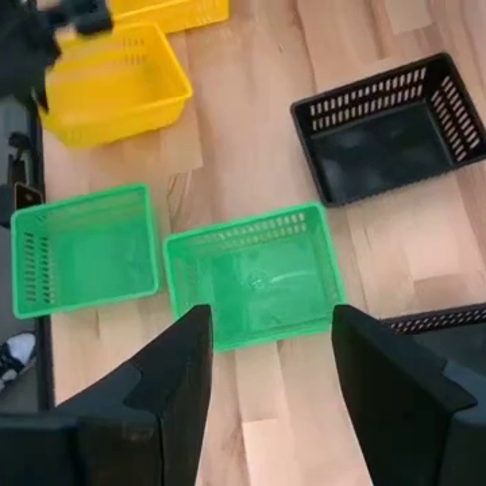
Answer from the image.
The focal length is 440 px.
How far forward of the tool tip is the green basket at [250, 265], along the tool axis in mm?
About 317 mm.
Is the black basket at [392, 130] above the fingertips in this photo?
Yes.
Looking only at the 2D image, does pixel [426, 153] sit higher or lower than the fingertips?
Higher.
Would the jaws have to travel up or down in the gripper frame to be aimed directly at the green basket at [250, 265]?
Down.
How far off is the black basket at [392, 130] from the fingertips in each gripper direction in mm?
Right 152 mm, up 10 mm and forward 371 mm.
